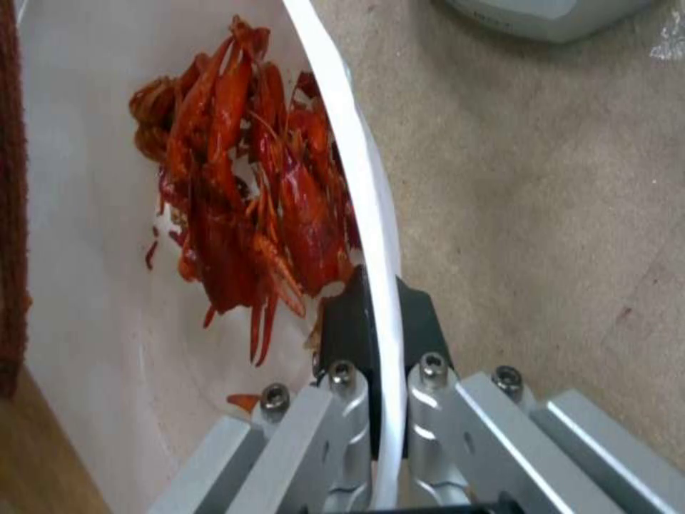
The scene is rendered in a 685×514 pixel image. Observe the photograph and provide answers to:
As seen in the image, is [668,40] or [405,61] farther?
[405,61]

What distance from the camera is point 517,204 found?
0.700 m

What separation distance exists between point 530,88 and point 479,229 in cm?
22.8

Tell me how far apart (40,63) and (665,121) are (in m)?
0.830

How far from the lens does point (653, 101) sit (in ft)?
1.968

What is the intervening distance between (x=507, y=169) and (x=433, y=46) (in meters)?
0.260

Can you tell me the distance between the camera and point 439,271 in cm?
77.8

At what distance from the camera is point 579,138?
64.8 centimetres

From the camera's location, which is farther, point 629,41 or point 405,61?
point 405,61

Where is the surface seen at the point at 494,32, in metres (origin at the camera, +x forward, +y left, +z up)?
(0.707, -0.311, 0.345)

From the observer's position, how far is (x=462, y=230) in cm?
75.1

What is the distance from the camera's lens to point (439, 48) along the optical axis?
0.758m

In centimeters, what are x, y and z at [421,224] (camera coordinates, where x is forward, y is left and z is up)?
(79.2, -18.0, 5.6)

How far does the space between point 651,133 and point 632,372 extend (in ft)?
1.050

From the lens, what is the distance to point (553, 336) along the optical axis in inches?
26.77

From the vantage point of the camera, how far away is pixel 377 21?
0.820 meters
